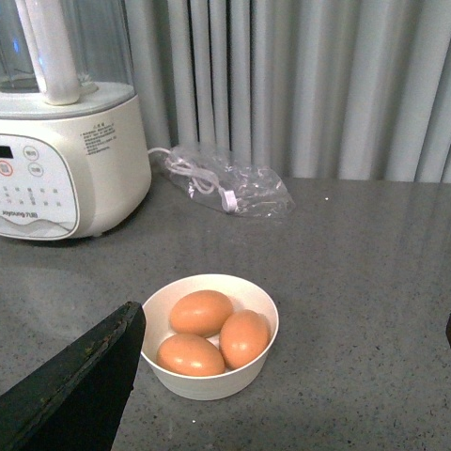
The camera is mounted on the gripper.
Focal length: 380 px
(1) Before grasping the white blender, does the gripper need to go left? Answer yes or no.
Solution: yes
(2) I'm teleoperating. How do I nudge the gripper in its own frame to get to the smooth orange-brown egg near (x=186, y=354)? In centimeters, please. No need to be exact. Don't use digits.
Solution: left by six centimetres / down by fifteen centimetres / forward by twelve centimetres
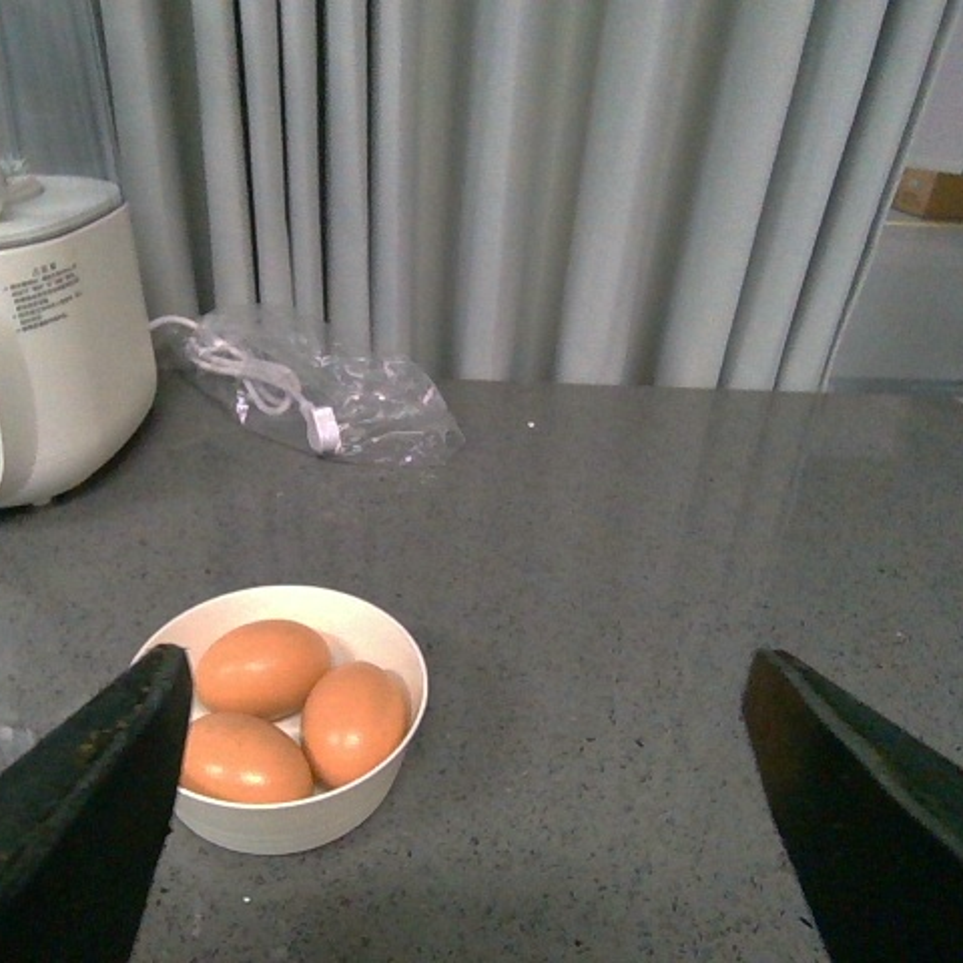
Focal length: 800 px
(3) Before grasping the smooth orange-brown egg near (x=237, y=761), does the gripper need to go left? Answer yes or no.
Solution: yes
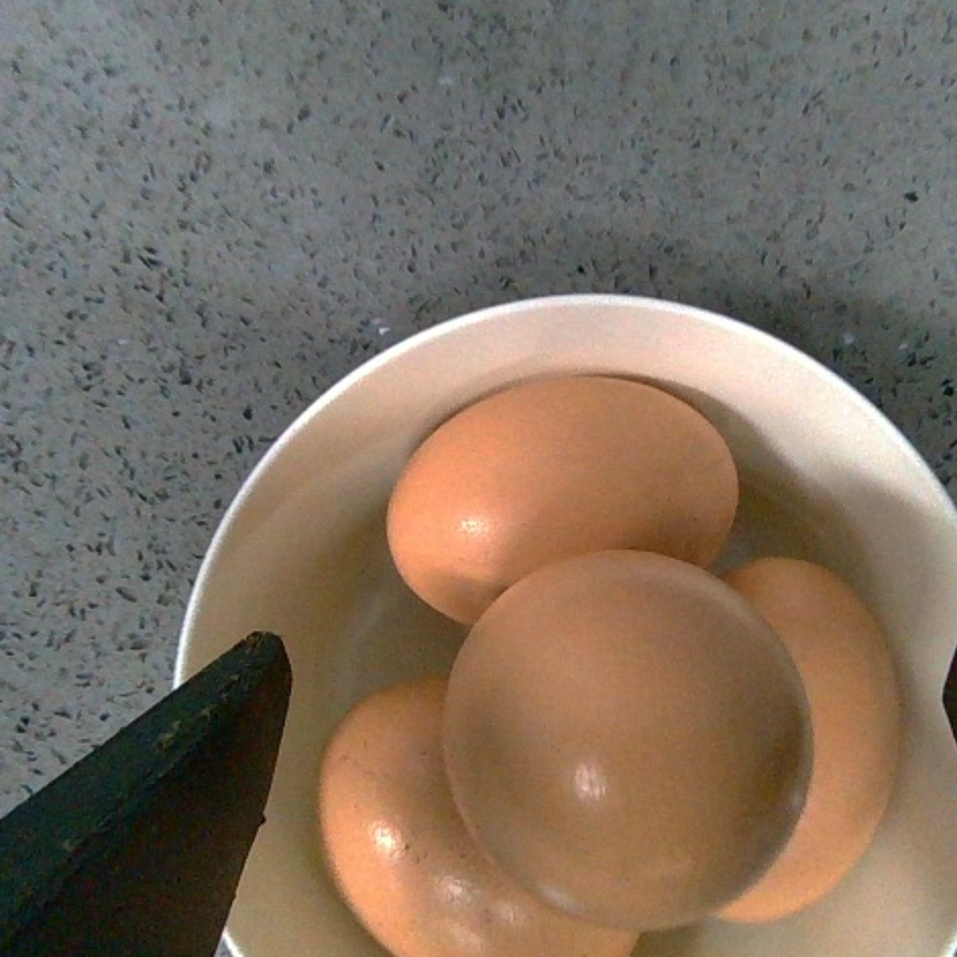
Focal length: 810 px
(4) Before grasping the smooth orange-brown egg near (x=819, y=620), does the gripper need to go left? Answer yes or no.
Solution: no
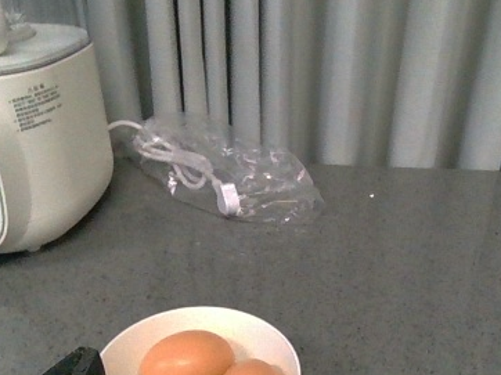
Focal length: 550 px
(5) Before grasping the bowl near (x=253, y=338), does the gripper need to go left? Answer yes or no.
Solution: yes
